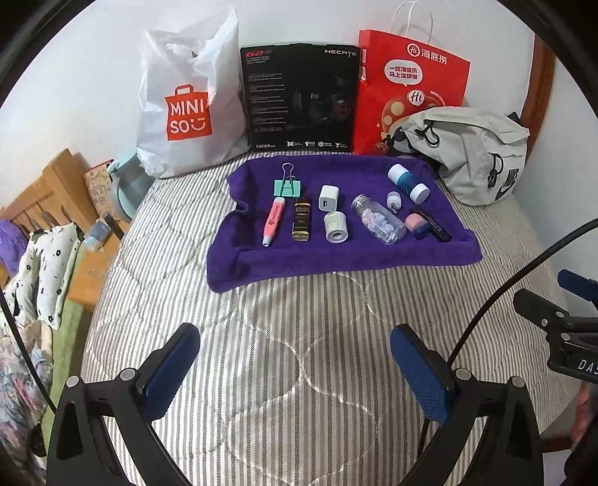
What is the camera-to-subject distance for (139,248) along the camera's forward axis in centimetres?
31.7

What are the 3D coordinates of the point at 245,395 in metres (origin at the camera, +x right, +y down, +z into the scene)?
(-0.051, 0.138, 0.199)

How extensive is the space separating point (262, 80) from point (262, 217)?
26.0 centimetres

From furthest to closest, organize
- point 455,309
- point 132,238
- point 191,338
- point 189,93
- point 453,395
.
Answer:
point 132,238
point 189,93
point 455,309
point 191,338
point 453,395

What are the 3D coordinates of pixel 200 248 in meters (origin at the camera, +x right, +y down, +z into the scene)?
(-0.136, -0.016, 0.311)

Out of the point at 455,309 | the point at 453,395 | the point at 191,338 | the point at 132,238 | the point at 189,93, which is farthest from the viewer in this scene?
the point at 132,238

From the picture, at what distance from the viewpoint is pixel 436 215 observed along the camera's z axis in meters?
0.33

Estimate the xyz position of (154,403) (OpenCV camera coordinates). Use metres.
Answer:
(-0.051, 0.052, 0.059)

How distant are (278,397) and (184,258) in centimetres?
22.3

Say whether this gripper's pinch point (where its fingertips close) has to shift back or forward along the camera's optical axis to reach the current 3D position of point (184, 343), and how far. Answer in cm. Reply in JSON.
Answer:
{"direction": "back", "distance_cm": 4.1}

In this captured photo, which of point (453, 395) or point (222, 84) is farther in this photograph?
point (222, 84)

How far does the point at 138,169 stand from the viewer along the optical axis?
1.337ft

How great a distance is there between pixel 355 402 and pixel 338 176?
0.34 meters

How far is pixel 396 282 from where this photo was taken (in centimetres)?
26.9

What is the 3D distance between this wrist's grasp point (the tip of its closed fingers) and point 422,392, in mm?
81

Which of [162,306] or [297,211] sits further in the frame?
[297,211]

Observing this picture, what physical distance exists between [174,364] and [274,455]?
172 mm

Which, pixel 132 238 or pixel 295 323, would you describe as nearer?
pixel 295 323

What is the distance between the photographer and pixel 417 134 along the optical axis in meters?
0.32

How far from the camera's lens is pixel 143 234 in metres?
0.33

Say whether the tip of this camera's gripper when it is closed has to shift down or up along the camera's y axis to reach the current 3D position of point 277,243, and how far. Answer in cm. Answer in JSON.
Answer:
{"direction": "up", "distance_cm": 5.6}

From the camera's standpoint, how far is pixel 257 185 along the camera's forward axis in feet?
1.19

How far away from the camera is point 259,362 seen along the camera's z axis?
0.722 ft

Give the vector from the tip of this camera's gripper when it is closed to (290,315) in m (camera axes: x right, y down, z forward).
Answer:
(-0.005, 0.028, 0.121)

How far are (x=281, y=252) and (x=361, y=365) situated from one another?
15.1 cm

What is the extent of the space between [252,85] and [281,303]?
37.7 centimetres

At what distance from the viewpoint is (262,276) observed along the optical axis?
10.78 inches
